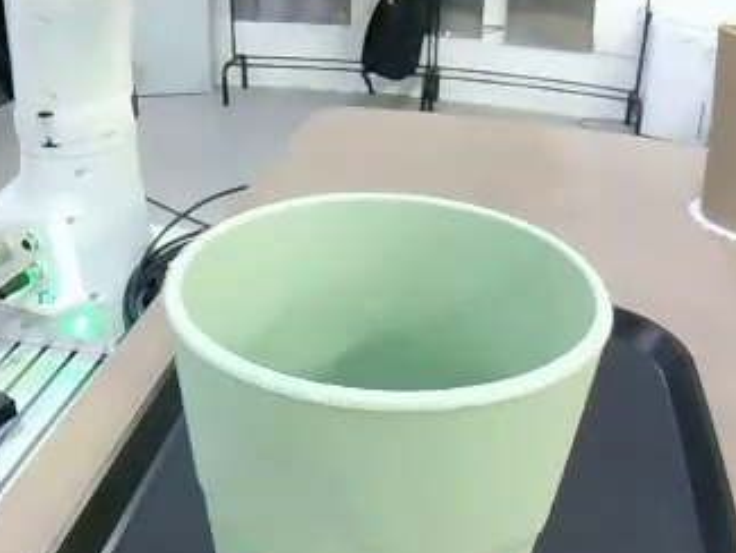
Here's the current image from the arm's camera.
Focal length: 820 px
What's the spatial distance between the green cup @ (383, 506) and the spot at (644, 347)?
A: 202 mm B: 969 mm C: 341 mm D: 575 mm
Answer: C
What depth would a depth sensor at the camera report for the green cup @ (383, 506)?
A: 133 mm B: 246 mm
Answer: A
Is the spot at (454, 10) nearer to the camera than the spot at (546, 257), or the other way round?
A: the spot at (546, 257) B: the spot at (454, 10)
Answer: A
Is the spot at (601, 87) farther from the camera than the spot at (540, 452), or is it the other way around?
A: the spot at (540, 452) B: the spot at (601, 87)
Answer: B
